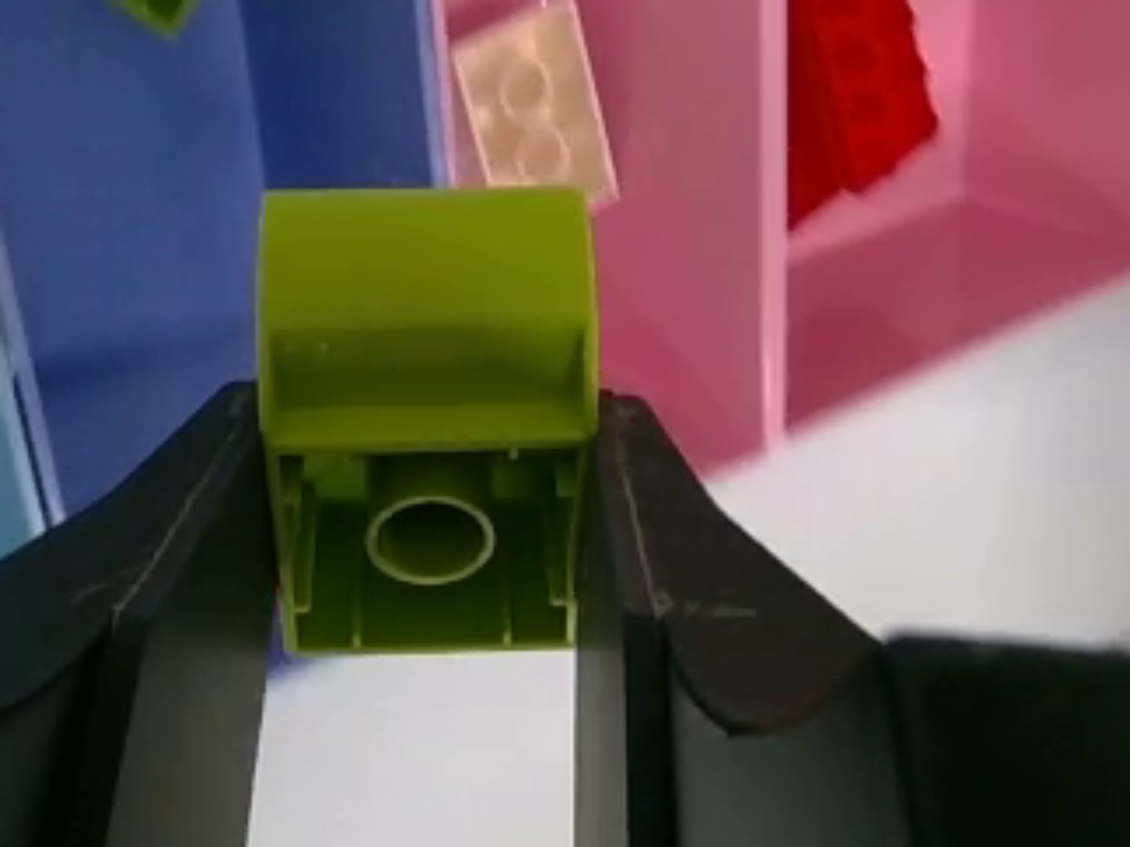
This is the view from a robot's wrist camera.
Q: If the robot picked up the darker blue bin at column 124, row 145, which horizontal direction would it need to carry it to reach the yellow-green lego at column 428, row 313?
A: right
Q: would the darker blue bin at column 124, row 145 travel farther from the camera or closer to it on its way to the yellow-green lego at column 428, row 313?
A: closer
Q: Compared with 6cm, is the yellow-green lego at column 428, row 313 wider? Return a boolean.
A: false
